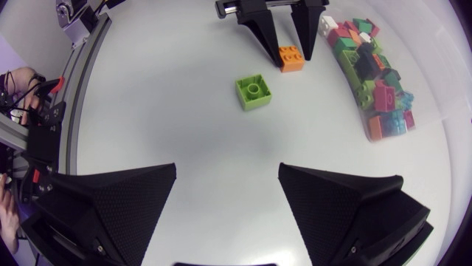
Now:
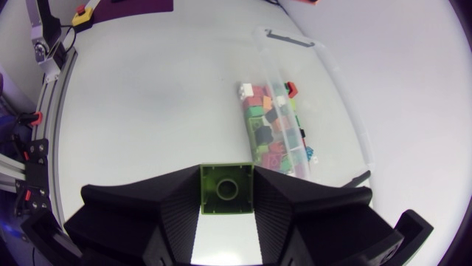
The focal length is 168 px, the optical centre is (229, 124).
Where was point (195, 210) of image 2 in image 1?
on the gripper
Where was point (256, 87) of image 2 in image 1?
[337, 22]
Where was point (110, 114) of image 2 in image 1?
[153, 60]
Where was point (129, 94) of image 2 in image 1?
[178, 36]
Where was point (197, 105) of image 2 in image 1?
hidden
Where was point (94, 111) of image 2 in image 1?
[130, 62]
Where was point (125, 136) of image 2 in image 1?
[173, 80]
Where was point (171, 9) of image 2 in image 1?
out of view
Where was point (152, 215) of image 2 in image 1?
on the gripper
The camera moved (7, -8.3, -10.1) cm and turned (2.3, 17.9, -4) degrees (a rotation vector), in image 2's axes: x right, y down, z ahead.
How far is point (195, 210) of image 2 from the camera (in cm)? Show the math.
Match in image 1: it moves with the camera, so can't triangulate
Depth by eye ≈ 8.4 cm
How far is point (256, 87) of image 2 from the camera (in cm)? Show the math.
Match in image 1: (337, 22)
Lens distortion: too large to triangulate
Depth by eye ≈ 40.4 cm
